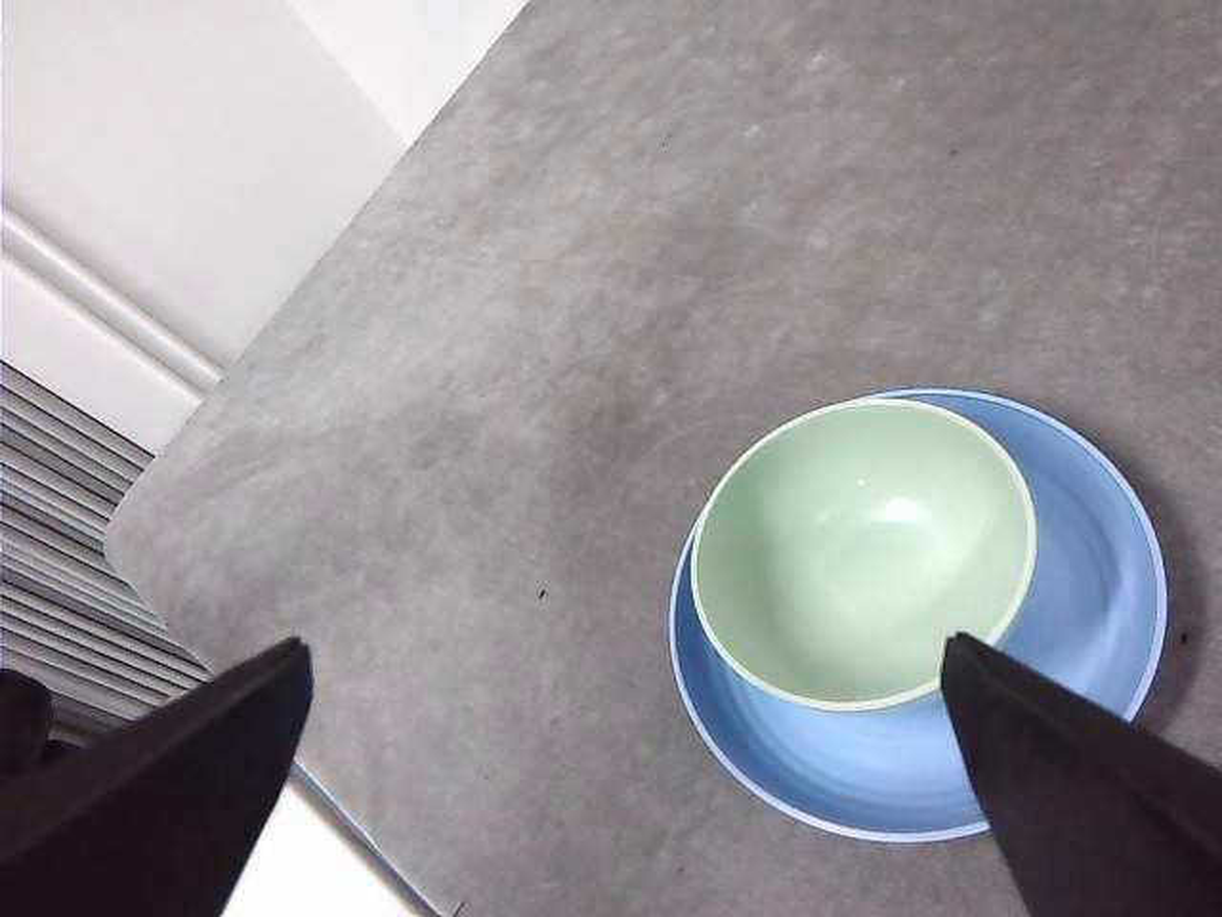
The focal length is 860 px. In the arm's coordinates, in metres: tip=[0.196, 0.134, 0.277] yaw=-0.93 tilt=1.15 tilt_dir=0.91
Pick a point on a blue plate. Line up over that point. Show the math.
Blue plate: pixel (881, 774)
Going straight down, the gripper lands: below the image
Error right in the image ≈ -0.027 m
Error up in the image ≈ 0.070 m
Image right, in the arm's axes = (cos(yaw), sin(yaw)) = (cos(-0.93), sin(-0.93)) = (0.598, -0.802)
Image up, in the arm's axes = (-sin(yaw), cos(yaw)) = (0.802, 0.598)
Move = error right · image right + error up · image up = -0.027 · (0.598, -0.802) + 0.070 · (0.802, 0.598) = (0.040, 0.064) m
New position = tip + move = (0.196, 0.134) + (0.040, 0.064) = (0.236, 0.198) m
Length of the move = √(0.040² + 0.064²) = 0.075 m
Lined up already (within 0.02 m)? 0.075 ≥ 0.02, so no
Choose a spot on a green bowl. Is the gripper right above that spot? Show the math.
Green bowl: pixel (867, 533)
Going straight down, the gripper lands: below the image
Error right in the image ≈ -0.010 m
Error up in the image ≈ 0.174 m
Image right, in the arm's axes = (cos(yaw), sin(yaw)) = (cos(-0.93), sin(-0.93)) = (0.598, -0.802)
Image up, in the arm's axes = (-sin(yaw), cos(yaw)) = (0.802, 0.598)
Move = error right · image right + error up · image up = -0.010 · (0.598, -0.802) + 0.174 · (0.802, 0.598) = (0.134, 0.112) m
New position = tip + move = (0.196, 0.134) + (0.134, 0.112) = (0.330, 0.246) m
Length of the move = √(0.134² + 0.112²) = 0.175 m
Lined up (within 0.02 m)? 0.175 ≥ 0.02, so no
